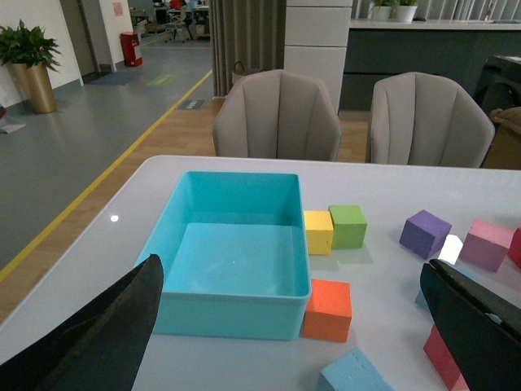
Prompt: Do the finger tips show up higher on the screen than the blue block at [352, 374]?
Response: Yes

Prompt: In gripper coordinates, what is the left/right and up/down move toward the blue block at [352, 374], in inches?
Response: 3.7 inches right, 10.9 inches down

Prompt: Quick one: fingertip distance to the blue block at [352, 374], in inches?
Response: Approx. 12.7 inches

